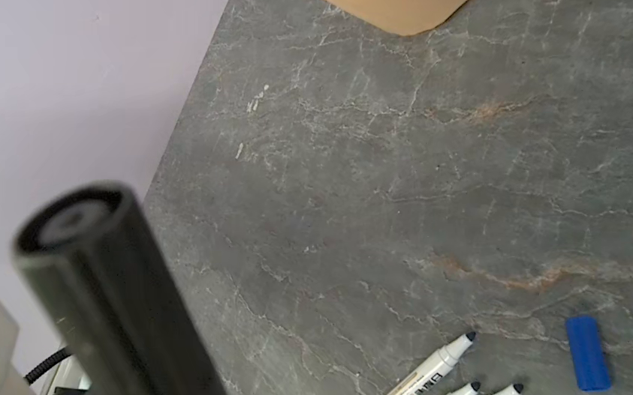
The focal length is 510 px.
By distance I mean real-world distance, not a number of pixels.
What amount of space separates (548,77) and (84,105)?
0.533 meters

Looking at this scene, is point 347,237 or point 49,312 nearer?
point 49,312

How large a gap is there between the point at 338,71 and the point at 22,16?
380 mm

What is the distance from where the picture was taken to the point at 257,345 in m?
0.445

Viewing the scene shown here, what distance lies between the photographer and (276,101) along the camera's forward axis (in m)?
0.524

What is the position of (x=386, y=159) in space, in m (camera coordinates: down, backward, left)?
(-0.027, -0.405, -0.051)

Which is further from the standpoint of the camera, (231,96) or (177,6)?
(177,6)

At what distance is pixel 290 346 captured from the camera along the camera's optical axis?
41.9 centimetres

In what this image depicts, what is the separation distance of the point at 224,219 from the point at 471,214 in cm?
27.1

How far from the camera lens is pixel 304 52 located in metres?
0.513

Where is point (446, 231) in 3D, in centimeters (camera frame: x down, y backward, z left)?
(2.3, -35.3, -8.4)

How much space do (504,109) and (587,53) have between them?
0.169 feet

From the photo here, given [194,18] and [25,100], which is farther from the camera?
[194,18]

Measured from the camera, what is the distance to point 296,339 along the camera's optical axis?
41.6cm

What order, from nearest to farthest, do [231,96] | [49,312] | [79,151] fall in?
1. [49,312]
2. [231,96]
3. [79,151]

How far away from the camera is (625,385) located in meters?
0.265

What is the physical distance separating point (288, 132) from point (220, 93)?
151 mm

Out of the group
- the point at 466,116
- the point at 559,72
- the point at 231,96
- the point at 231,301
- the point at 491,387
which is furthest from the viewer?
the point at 231,96

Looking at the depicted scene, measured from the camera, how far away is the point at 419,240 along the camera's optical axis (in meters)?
0.366

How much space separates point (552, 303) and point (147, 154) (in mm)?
560

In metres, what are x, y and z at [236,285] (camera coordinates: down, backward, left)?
(0.082, -0.488, 0.081)

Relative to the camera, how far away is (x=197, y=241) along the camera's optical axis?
1.825 ft

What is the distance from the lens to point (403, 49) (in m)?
0.425
